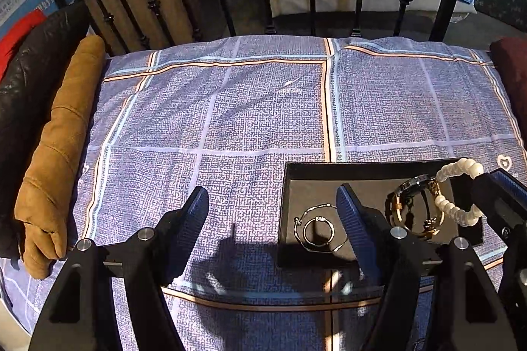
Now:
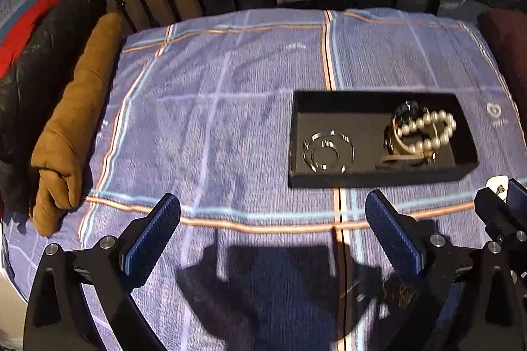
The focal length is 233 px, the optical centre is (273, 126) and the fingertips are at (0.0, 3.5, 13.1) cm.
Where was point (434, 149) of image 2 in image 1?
[438, 226]
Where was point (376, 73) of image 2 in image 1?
[381, 125]
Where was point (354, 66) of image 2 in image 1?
[357, 116]
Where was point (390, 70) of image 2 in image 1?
[397, 120]
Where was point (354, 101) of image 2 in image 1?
[355, 171]
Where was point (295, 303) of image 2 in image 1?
out of view
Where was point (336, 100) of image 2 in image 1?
[334, 170]
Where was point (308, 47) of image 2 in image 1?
[304, 91]
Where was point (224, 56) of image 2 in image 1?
[209, 100]
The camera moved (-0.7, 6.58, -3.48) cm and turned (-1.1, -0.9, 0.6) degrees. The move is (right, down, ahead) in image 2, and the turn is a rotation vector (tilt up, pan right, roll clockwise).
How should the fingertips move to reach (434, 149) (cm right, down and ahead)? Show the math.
In image 1: (438, 226)
Lens distortion: too large to triangulate
Depth by eye ≈ 18.8 cm
Right of the camera ≈ 15.9 cm
Down from the camera ≈ 2.3 cm
Offset = (right, down, depth) - fingertips = (15.9, 2.3, 18.8) - (0.0, 3.5, 13.1) = (15.9, -1.2, 5.7) cm
If I closed now, would that point be between the fingertips? no
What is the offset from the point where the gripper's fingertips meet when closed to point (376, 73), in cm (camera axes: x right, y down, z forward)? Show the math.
In image 1: (381, 125)
Lens distortion: too large to triangulate
Depth by eye ≈ 29.1 cm
Right of the camera ≈ 14.1 cm
Down from the camera ≈ -7.2 cm
Offset = (right, down, depth) - fingertips = (14.1, -7.2, 29.1) - (0.0, 3.5, 13.1) = (14.1, -10.7, 16.0) cm
If I closed now, would that point be between the fingertips? no
